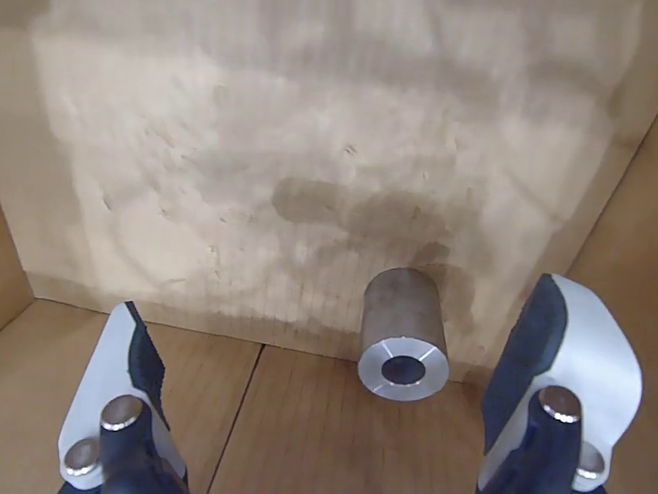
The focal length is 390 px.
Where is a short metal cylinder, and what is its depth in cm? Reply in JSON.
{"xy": [404, 331], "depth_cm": 16.9}
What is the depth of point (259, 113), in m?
0.16
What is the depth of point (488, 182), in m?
0.17
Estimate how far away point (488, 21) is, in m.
0.14
